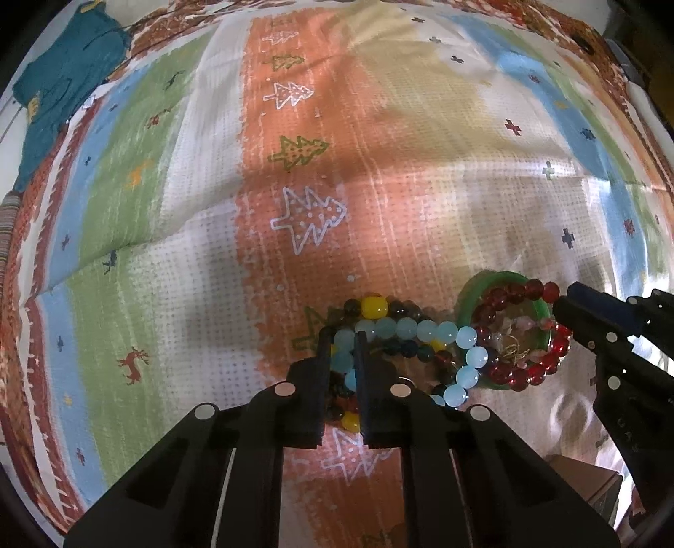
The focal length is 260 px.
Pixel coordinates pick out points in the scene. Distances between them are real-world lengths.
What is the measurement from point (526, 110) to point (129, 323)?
39.6 cm

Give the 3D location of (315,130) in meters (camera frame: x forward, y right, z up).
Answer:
(0.169, -0.019, 0.109)

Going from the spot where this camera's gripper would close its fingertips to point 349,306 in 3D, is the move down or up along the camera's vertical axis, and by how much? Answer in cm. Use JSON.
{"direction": "up", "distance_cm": 2.0}

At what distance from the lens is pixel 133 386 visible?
0.12m

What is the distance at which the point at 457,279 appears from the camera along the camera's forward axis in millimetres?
143

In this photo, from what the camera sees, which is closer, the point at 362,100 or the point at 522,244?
the point at 522,244

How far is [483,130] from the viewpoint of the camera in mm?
165

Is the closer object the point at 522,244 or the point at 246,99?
the point at 522,244

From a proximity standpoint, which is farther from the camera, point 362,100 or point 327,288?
point 362,100

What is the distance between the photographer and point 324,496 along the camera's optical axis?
107mm

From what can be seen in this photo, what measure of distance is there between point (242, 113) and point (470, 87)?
0.701ft

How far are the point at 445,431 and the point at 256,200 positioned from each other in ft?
0.47

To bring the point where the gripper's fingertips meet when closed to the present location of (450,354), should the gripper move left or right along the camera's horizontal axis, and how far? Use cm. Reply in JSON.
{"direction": "right", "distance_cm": 5.9}

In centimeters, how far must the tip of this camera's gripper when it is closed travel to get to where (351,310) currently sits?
1.9

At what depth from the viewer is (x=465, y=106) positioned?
171 mm

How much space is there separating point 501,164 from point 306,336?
174 millimetres

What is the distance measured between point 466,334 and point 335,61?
26.3 centimetres

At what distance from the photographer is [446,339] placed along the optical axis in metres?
0.12

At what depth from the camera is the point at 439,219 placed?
148mm

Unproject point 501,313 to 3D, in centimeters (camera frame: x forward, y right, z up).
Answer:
(13.6, 9.8, -2.2)

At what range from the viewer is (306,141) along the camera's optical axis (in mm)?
167

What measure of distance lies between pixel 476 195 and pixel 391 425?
5.81 inches

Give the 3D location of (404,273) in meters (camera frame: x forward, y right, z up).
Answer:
(0.145, 0.036, 0.003)

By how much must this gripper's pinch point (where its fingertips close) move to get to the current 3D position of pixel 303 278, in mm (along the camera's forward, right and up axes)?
(12, -21, 35)

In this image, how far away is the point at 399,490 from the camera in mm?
113
